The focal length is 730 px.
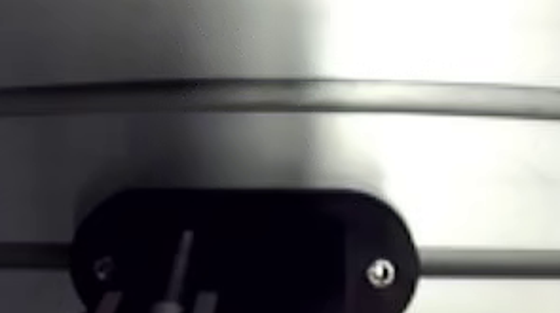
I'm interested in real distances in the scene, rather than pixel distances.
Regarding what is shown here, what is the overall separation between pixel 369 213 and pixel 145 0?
8.9 cm

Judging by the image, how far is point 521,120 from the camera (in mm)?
207

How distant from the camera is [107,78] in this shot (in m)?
0.211

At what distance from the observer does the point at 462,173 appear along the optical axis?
211 millimetres

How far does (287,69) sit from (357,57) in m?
0.020

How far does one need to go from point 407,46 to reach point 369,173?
0.039 metres

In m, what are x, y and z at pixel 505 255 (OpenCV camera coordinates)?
(0.071, 0.030, 0.220)

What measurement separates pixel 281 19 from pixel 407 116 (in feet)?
0.149

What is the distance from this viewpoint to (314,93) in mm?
215

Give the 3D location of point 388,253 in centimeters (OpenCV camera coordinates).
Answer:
(3.1, 2.7, 20.4)

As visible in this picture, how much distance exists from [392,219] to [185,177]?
0.062 meters

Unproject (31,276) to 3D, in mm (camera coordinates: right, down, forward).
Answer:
(-81, 37, 225)

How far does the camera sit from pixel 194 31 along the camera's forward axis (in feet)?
0.680

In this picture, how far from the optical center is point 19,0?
208 millimetres

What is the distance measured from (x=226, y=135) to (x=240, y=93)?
0.013m

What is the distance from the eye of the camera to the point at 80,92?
8.64 inches

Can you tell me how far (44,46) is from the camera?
0.210m

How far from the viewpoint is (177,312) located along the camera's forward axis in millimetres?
171
